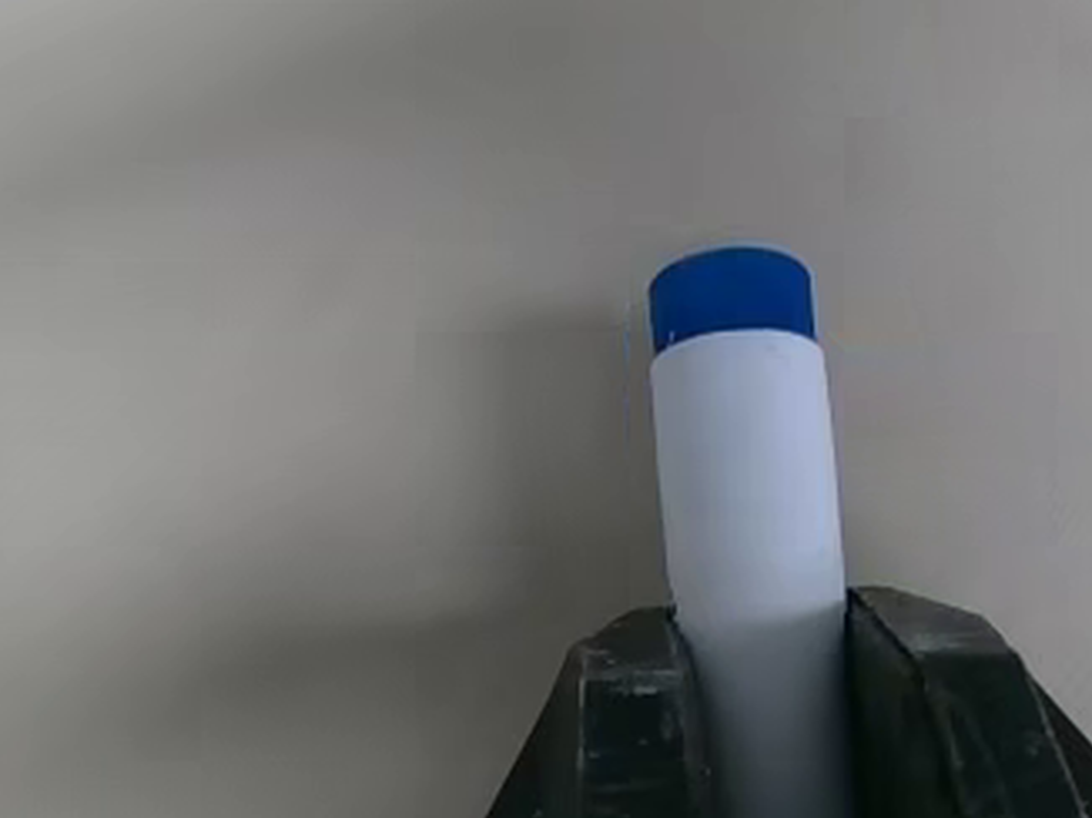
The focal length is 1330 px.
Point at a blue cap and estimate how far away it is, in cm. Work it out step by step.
Location: (731, 289)
Opposite edges: (653, 301), (813, 290)
Size in pixels = sqrt((813 - 653)**2 + (301 - 290)**2) = 160 px
Actual size ~ 1.2 cm
Distance = focal length * actual size / size in pixels = 1330 * 1.2 / 160 = 10.0 cm
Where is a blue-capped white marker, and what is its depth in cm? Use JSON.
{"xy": [738, 360], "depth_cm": 9.6}
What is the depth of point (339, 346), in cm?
11.5
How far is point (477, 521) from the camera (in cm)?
11.1
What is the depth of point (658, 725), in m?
0.076
